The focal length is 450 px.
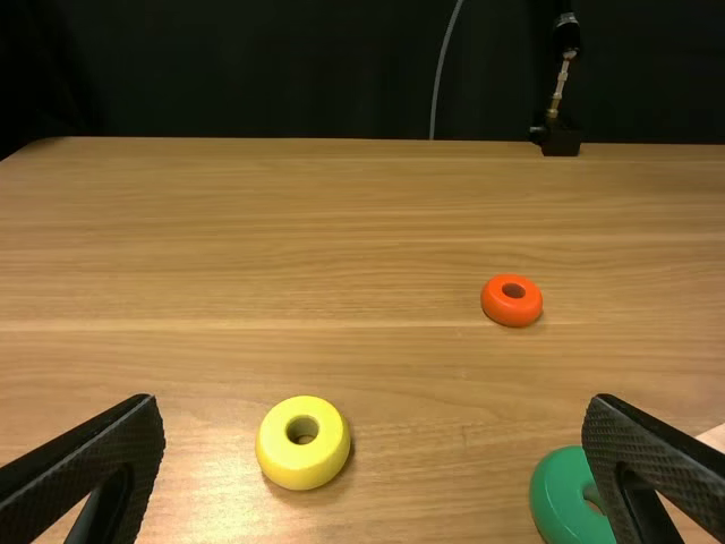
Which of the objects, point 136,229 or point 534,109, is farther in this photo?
point 534,109

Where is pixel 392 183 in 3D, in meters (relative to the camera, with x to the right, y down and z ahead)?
(0.029, -0.096, 0.494)

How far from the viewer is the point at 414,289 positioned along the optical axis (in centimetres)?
35.0

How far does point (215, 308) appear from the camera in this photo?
0.327 m

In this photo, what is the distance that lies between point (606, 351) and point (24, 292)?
429mm

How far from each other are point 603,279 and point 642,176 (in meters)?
0.241

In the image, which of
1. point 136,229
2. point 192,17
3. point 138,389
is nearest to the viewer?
point 138,389

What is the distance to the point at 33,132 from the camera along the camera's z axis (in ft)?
1.877

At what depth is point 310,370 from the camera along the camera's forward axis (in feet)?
0.931

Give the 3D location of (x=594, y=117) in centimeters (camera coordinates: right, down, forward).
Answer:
(35.4, -23.7, 68.3)

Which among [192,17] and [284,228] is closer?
[284,228]

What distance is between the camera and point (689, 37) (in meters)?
0.617

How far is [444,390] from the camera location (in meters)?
0.273

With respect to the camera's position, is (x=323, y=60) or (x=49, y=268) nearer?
(x=49, y=268)

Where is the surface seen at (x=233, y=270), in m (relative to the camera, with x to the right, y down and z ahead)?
(-0.108, 0.000, 0.363)

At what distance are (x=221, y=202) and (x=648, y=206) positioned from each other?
44.7cm

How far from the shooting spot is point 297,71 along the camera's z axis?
2.052 ft

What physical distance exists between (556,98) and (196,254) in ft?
1.581

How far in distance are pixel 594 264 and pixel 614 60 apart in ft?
1.399

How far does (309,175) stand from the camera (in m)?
0.505

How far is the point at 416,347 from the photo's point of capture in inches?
11.85

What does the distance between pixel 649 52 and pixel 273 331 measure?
671 mm

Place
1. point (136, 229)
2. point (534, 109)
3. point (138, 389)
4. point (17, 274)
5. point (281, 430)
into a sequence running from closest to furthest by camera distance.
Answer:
point (281, 430)
point (138, 389)
point (17, 274)
point (136, 229)
point (534, 109)
